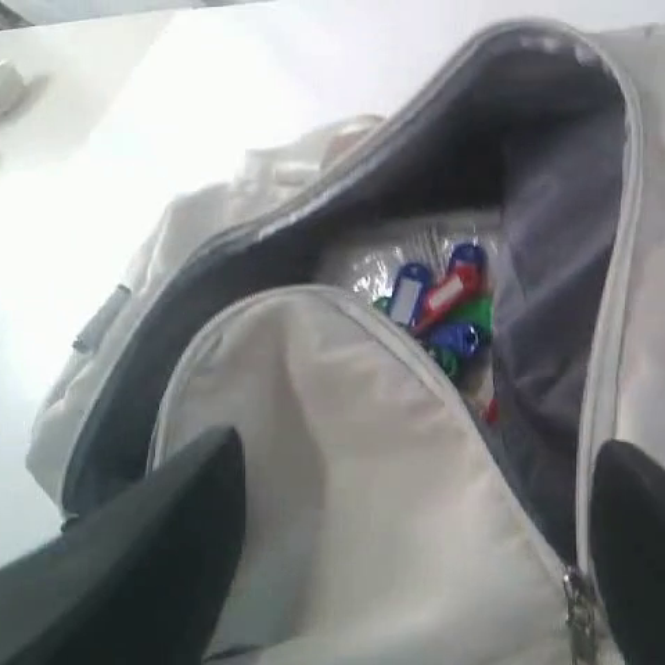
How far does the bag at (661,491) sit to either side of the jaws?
About 0.034m to the right, I think.
